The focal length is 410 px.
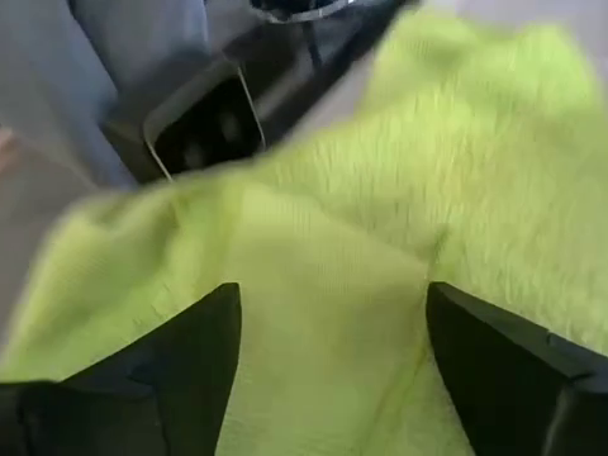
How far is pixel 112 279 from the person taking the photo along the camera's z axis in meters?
0.121

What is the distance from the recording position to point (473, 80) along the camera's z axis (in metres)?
0.154

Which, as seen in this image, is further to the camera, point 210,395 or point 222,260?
point 222,260

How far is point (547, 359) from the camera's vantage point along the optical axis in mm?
66

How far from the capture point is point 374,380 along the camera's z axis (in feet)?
0.349

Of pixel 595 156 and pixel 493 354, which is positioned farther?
pixel 595 156

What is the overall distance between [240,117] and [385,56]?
0.253ft

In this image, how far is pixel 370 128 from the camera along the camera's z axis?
0.461 feet

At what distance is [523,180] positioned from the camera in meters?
0.137

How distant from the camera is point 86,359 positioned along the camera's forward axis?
11.2 cm

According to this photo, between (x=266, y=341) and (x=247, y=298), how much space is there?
0.043ft

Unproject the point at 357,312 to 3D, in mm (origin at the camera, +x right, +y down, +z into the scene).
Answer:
(15, 23, 114)

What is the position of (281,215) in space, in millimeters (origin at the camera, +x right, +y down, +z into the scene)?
(-7, -4, 123)

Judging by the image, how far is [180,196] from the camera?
0.428 feet

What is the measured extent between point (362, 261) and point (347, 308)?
0.014 metres

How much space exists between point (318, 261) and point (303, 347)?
0.96 inches

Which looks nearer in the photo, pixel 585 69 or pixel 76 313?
pixel 76 313

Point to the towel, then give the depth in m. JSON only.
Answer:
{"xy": [395, 190], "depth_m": 0.134}
